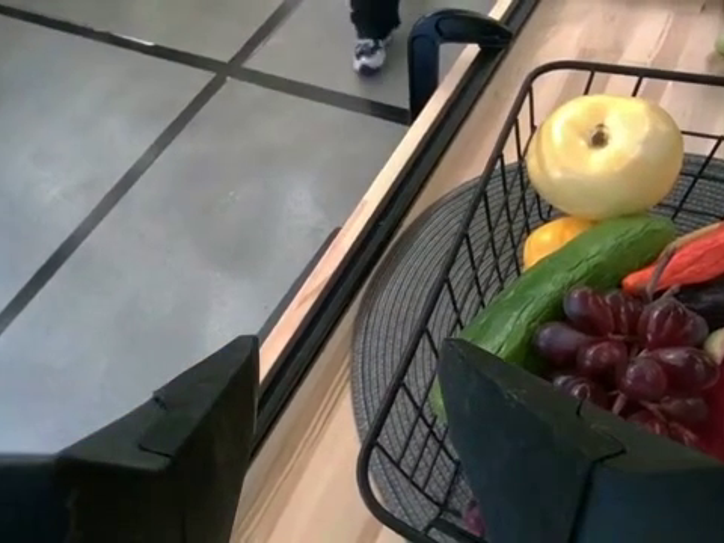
For alignment with the cucumber at (617, 248), the direction of travel is right.
The along-axis distance from the fingertips to the cucumber at (617, 248) works out to 14.1 centimetres.
